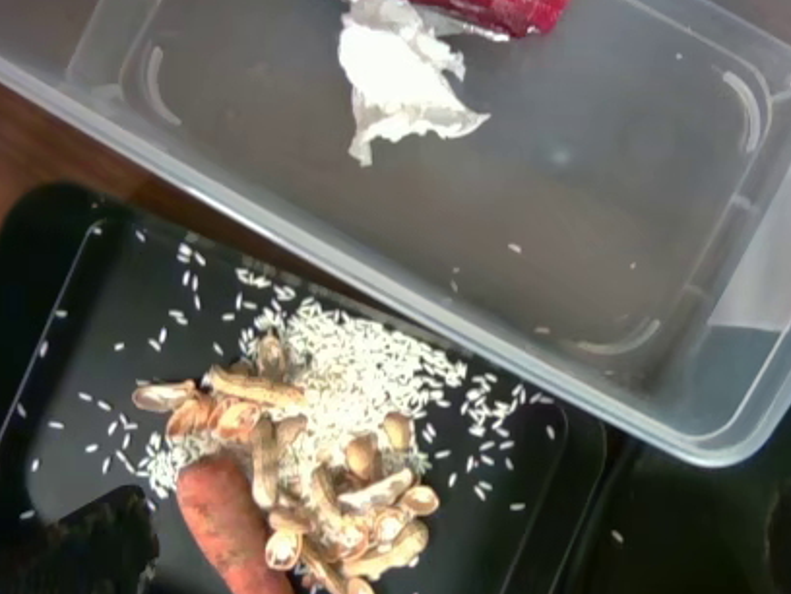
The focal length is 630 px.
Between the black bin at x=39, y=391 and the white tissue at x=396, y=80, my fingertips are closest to the white tissue.
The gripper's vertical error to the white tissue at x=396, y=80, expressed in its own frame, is 3.7 cm up.
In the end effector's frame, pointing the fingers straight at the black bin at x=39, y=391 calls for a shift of 20.4 cm left and 10.2 cm down.
